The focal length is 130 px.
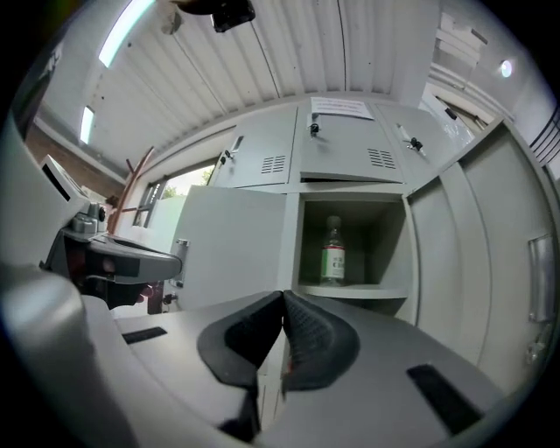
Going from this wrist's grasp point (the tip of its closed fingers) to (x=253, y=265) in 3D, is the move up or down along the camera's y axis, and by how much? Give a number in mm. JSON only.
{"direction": "down", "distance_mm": 30}

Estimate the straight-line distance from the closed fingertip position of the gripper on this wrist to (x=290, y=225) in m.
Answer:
0.191

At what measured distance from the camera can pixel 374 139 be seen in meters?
0.298

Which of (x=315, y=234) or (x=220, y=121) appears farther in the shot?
(x=220, y=121)

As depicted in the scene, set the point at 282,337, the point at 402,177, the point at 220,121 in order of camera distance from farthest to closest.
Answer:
the point at 220,121 > the point at 402,177 > the point at 282,337

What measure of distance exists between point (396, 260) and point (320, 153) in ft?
1.131

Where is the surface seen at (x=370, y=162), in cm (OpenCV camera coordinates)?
(21.2, -15.5, 27.5)

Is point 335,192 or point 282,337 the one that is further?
point 335,192

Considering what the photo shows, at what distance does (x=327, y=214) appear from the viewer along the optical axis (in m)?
0.395

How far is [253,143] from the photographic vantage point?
432 mm

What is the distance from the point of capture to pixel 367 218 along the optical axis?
432mm

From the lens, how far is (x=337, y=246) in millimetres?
350

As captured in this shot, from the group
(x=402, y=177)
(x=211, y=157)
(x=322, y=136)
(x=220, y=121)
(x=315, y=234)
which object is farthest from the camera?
(x=211, y=157)

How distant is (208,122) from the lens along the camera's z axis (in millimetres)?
1475

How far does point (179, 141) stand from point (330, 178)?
8.446 ft

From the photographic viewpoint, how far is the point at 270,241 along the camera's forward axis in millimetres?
282

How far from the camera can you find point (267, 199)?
12.17 inches

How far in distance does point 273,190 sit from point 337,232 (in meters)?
0.220

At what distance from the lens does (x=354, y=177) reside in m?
0.271

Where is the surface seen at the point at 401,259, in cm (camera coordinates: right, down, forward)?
(29.8, 8.7, 26.8)

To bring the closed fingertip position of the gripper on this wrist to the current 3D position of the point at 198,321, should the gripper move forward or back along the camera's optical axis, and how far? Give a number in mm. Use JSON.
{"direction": "back", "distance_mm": 55}

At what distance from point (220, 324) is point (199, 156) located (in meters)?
2.493

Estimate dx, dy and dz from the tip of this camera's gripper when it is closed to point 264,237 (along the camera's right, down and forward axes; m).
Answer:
(-0.035, -0.027, 0.177)

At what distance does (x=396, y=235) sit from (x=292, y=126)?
19.03 inches

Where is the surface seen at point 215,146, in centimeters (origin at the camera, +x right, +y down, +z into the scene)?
(-97.9, -112.9, 161.6)

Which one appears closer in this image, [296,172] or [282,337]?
[282,337]

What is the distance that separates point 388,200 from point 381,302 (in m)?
0.314
